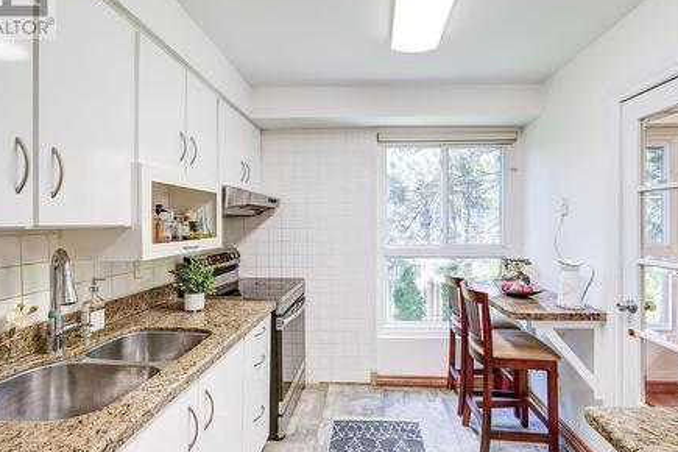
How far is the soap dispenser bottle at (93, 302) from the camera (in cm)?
170.4
